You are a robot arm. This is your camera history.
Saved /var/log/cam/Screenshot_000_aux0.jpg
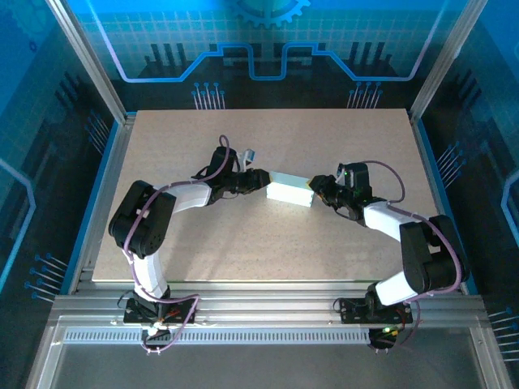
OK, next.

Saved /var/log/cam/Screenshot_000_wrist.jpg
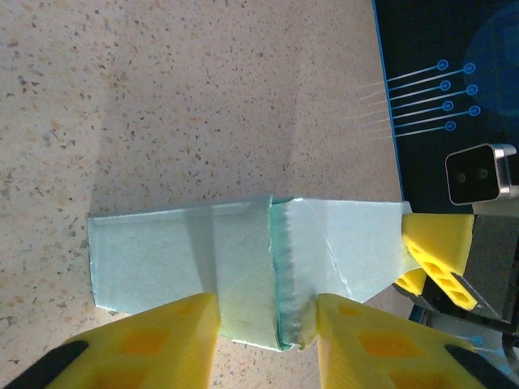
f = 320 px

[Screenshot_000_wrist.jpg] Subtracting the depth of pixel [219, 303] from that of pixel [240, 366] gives 11.5 centimeters.
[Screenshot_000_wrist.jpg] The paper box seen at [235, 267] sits 9.2 centimeters from the camera.
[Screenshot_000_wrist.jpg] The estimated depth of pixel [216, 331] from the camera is 9.7 centimeters.
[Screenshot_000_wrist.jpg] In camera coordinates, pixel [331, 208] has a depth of 10.8 centimeters.
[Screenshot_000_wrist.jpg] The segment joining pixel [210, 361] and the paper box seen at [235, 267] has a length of 2.8 centimeters.
